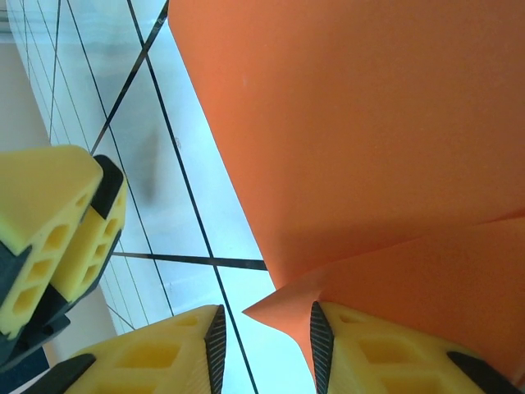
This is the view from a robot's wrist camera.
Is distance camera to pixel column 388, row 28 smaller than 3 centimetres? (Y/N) N.
